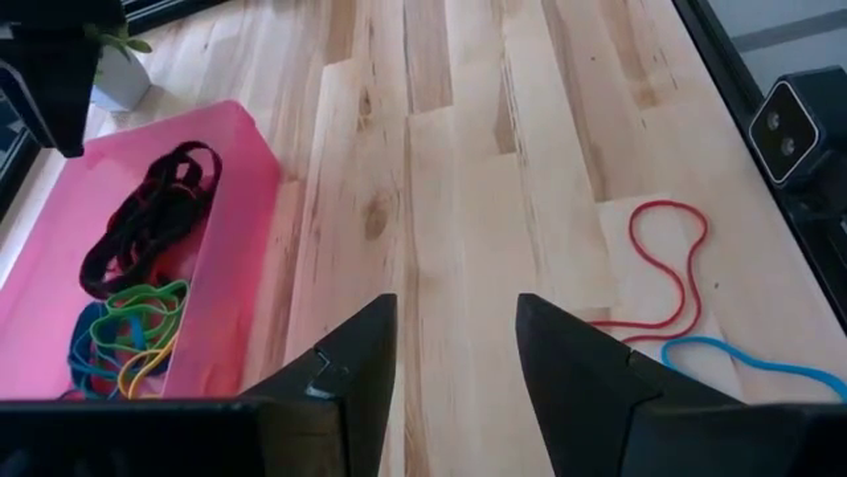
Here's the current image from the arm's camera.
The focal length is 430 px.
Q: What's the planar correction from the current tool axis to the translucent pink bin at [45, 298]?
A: Left 32.7 cm / down 10.8 cm.
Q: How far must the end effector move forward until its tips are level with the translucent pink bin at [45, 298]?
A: 21.7 cm.
